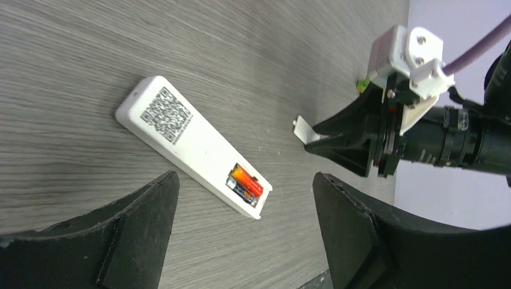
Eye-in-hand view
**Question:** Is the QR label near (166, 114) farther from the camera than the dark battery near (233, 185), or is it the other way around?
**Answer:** dark battery

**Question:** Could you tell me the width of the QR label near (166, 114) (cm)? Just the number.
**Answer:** 2.7

